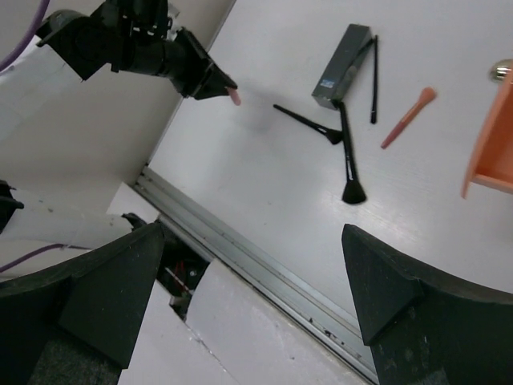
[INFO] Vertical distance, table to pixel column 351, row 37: 0.042m
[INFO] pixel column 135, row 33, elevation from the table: 0.309m
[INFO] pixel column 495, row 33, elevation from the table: 0.000m
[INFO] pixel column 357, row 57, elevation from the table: 0.025m
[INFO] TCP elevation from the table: 0.384m
